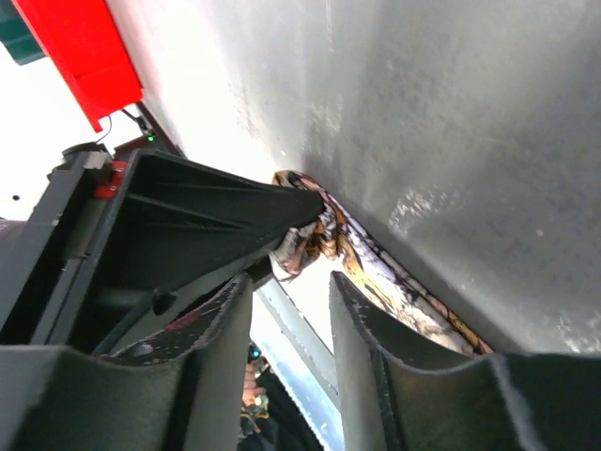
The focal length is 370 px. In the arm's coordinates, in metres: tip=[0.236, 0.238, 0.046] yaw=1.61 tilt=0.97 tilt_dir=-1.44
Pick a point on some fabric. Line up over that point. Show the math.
Fabric: at (334, 237)
Going straight down, the gripper lands at: (347, 244)
Gap right in the picture ≈ -0.007 m
Gap up in the picture ≈ -0.002 m
Picture right, in the arm's axes = (cos(yaw), sin(yaw)) = (cos(1.61), sin(1.61)) = (-0.039, 0.999)
Picture up, in the arm's axes = (-sin(yaw), cos(yaw)) = (-0.999, -0.039)
Move = gap right · picture right + gap up · picture up = -0.007 · (-0.039, 0.999) + (-0.002) · (-0.999, -0.039) = (0.002, -0.007) m
Target = tip + move = (0.236, 0.238) + (0.002, -0.007) = (0.238, 0.231) m
Length of the move = √(0.002² + (-0.007)²) = 0.007 m
Lined up already (within 0.02 m)? 0.007 < 0.02, so yes
